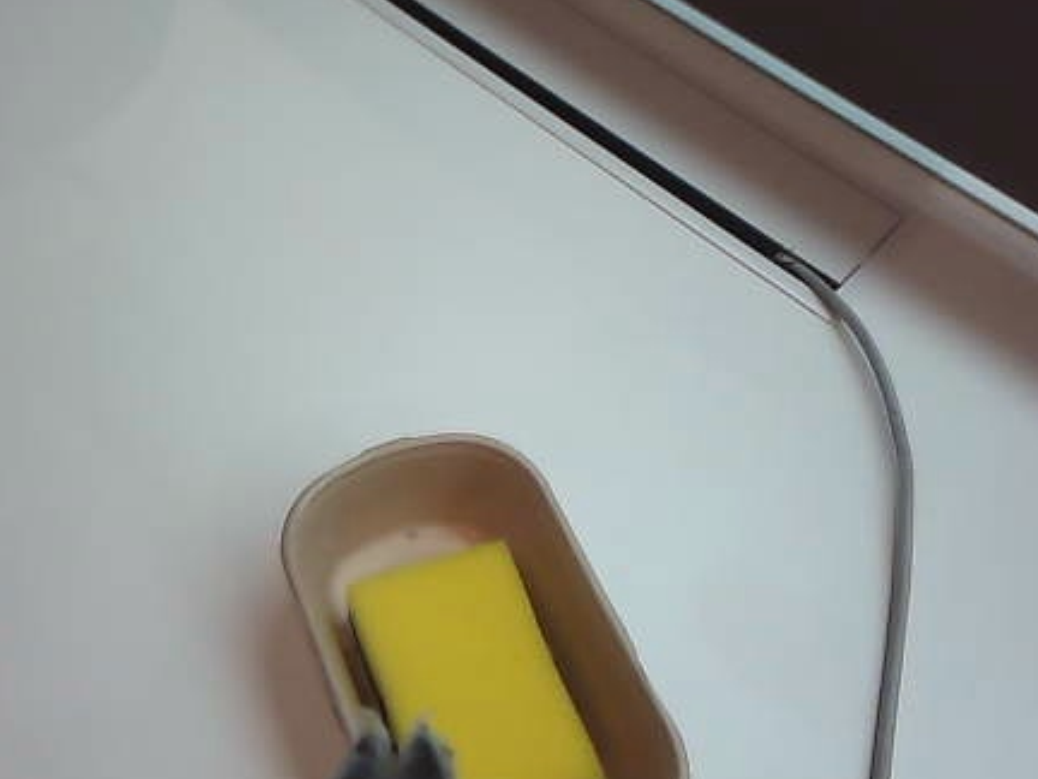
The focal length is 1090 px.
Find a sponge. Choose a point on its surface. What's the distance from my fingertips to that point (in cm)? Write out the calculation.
Where the fingertips would meet: at (387, 756), depth ≈ 9.6 cm
Sponge: at (445, 628), depth ≈ 42.5 cm
Forward = object depth − fingertip depth = 42.5 − 9.6 = 32.9 cm
Right of the fingertips ≈ -0.8 cm
Down from the fingertips ≈ 7.9 cm
Distance = √(forward² + right² + down²) = √(32.9² + (-0.8)² + 7.9²) = 33.8 cm
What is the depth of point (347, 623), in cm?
44.8
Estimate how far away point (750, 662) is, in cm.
46.6
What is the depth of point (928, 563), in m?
0.502
